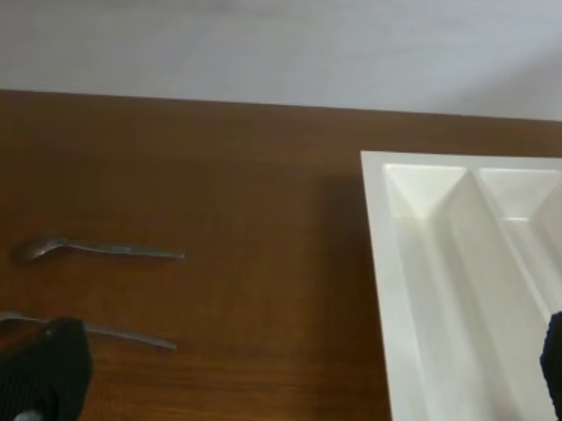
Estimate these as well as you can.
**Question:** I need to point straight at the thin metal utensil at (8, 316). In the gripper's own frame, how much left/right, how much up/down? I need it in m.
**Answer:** 0.203 m to the left / 0.150 m down

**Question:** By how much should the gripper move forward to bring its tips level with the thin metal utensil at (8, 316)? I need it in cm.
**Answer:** 16.6 cm

